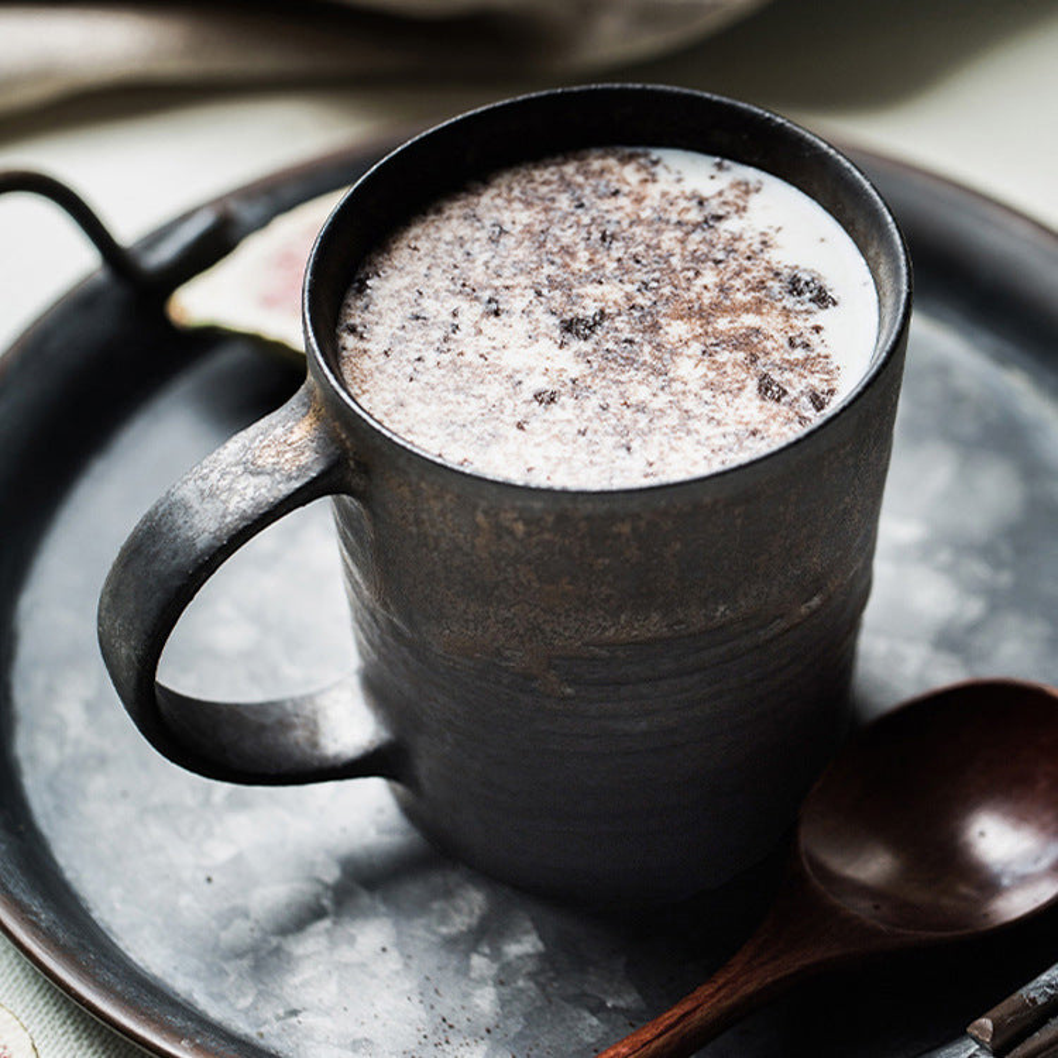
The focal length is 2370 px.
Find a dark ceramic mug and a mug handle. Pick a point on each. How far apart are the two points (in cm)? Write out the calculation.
Dark ceramic mug: at (550, 594), depth ≈ 32.4 cm
Mug handle: at (178, 576), depth ≈ 32.4 cm
Gap across the image ≈ 5.1 cm
Depth gap = 32.4 - 32.4 = 0.0 cm
Straight-line distance = √(gap across the image² + depth gap²) = √(5.1² + 0.0²) = 5.1 cm
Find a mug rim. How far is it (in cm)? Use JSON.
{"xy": [653, 488], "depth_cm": 31.0}
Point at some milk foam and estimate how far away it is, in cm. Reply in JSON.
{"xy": [610, 322], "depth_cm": 35.0}
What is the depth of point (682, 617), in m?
0.327
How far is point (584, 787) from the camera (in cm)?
35.3
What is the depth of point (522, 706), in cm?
34.2
